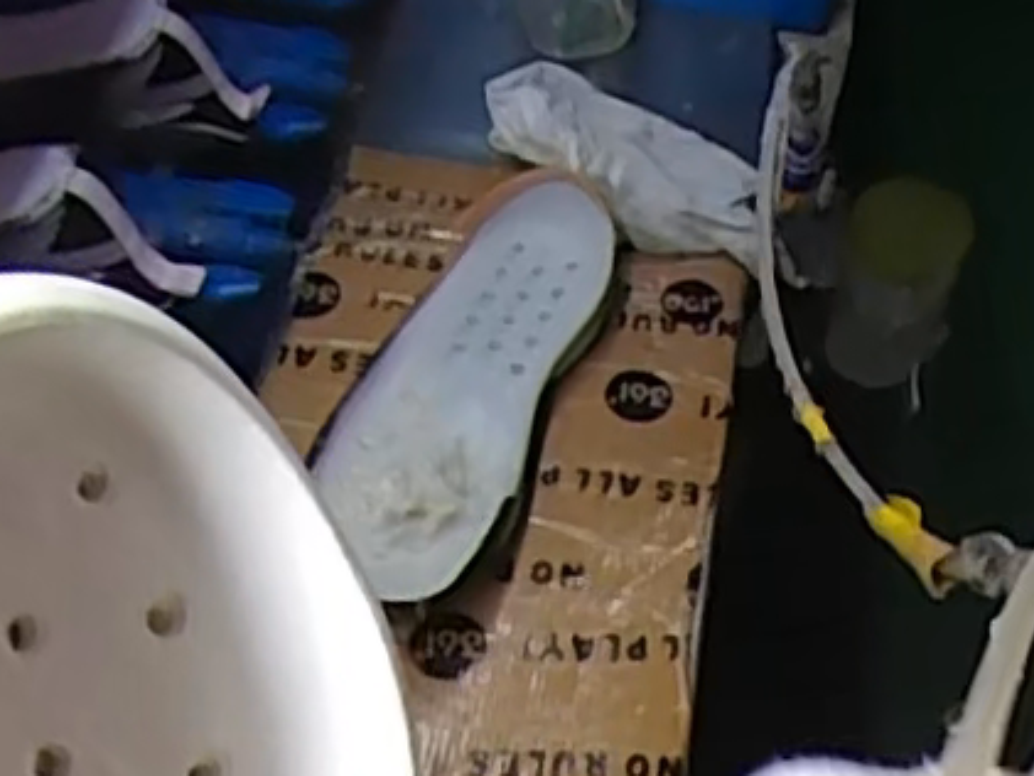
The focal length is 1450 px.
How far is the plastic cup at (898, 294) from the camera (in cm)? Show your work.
Opposite edges: (923, 179), (865, 387)
Real span ≈ 13.5 cm
Span in pixels = √((923 − 865)² + (387 − 179)²) = 216 px
Depth = focal length × real span ÷ span in pixels = 1450 × 13.5 ÷ 216 = 90.6 cm
